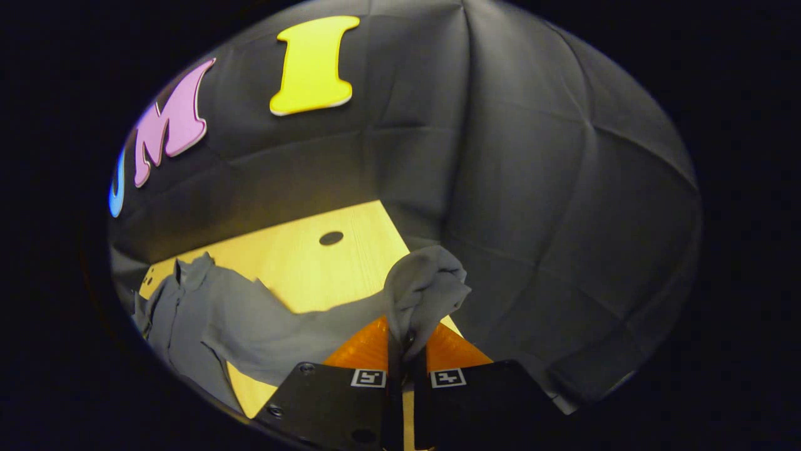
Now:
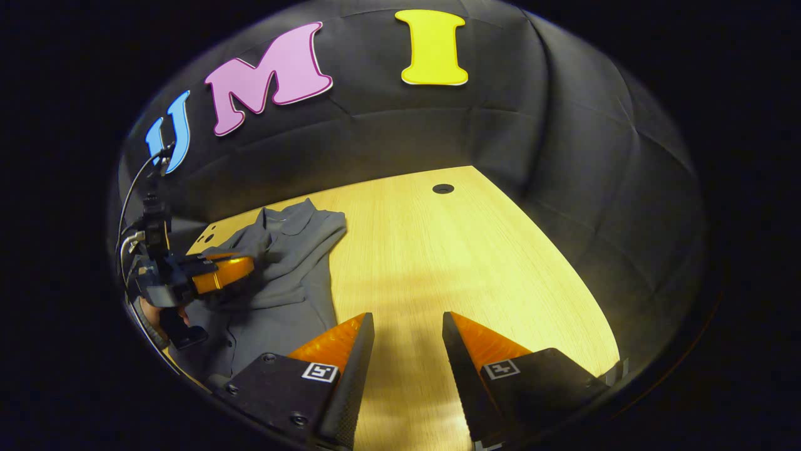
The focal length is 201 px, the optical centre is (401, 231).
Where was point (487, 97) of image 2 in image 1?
[383, 113]
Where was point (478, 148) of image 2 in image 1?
[382, 178]
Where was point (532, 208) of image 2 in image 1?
[452, 246]
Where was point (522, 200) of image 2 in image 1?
[441, 238]
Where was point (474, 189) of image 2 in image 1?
[365, 236]
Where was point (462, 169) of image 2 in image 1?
[364, 207]
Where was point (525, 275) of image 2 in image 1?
hidden
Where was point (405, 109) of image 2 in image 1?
[281, 146]
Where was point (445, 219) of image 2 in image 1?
[314, 283]
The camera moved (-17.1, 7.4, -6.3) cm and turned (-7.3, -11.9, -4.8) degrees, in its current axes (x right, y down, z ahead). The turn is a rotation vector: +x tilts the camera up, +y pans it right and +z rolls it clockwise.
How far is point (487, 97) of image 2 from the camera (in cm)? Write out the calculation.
Match in image 1: (383, 113)
Lens distortion: too large to triangulate
Estimated depth ≈ 38.6 cm
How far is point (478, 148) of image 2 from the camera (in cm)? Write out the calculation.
Match in image 1: (382, 178)
Lens distortion: too large to triangulate
Estimated depth ≈ 52.9 cm
